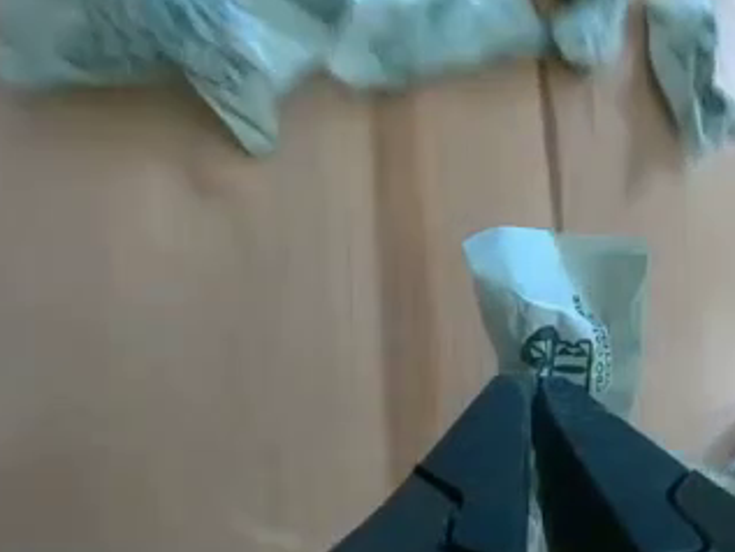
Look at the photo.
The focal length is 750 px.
1. Which would the camera see as farther away: point <344, 244> or point <680, 89>?
point <680, 89>
2. Depth reading at point <98, 527>? Give it in millimeters. Number only.
129
3. Determine whether point <137, 233> is located at a distance greater than 200 mm from the camera. Answer yes or no.
no
4. Point <288, 423> is how far from the camera? Give it in millimeters. Number only.
142
5. Is point <615, 316> farther from the camera than point <321, 107>? Answer yes or no.
no
6. What's the distance between point <344, 244> and point <680, 89>? Give it in millimeters. Number only.
100
